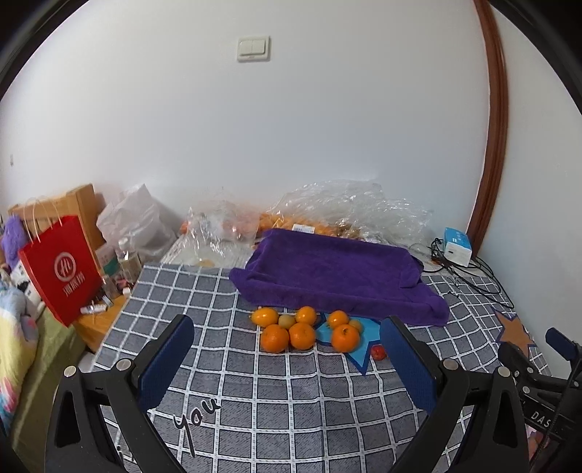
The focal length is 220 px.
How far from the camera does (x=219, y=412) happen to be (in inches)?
8.07

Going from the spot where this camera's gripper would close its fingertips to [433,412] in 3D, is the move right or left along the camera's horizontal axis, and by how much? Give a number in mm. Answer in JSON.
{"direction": "right", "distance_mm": 44}

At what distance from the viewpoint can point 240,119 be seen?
525mm

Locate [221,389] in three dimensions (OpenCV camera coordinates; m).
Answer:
(-0.082, 0.169, 0.231)

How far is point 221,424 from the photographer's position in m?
0.19

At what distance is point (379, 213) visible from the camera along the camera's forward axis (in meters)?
0.57

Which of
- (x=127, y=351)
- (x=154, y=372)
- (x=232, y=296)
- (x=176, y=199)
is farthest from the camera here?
(x=176, y=199)

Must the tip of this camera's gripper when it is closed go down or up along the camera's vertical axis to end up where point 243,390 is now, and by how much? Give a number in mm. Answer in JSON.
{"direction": "down", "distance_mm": 134}

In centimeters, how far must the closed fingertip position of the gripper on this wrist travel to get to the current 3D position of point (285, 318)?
20.3

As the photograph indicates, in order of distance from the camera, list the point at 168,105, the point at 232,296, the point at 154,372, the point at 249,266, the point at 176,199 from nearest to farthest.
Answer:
the point at 154,372
the point at 232,296
the point at 249,266
the point at 168,105
the point at 176,199

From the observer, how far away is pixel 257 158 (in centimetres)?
58.1

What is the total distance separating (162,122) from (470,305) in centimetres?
95.5

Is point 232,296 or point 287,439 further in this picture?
point 232,296

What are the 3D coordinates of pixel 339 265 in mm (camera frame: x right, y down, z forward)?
(113, 28, 482)

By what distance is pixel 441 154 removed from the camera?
525 millimetres

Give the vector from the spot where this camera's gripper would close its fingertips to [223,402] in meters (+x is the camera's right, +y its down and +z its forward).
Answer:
(-0.076, 0.144, 0.085)

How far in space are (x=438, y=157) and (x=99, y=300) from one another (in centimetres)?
116.4

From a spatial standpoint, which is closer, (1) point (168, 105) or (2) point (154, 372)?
(2) point (154, 372)

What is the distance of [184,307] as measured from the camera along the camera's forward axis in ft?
1.14

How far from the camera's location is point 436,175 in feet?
1.84

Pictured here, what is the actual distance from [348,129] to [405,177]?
0.728 feet

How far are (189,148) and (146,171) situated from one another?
0.19 meters

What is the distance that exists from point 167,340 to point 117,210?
56.9 cm

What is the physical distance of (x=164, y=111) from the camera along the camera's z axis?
50.0cm

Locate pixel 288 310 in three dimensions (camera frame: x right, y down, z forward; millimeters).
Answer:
(2, 97, 364)

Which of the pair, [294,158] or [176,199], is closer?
[294,158]

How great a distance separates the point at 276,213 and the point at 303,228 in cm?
8.4
